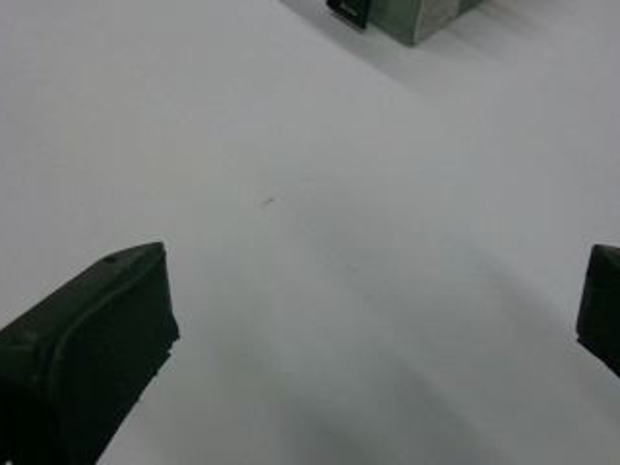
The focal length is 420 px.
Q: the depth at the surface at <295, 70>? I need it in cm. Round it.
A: Depth: 21 centimetres.
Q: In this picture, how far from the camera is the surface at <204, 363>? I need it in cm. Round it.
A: It's about 14 centimetres away.
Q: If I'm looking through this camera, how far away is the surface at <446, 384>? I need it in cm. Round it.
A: Around 13 centimetres.
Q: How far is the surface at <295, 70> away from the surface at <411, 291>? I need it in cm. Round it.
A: About 12 centimetres.
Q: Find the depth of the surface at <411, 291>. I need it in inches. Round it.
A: Close to 6 inches.
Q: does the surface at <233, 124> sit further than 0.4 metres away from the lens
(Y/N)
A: N
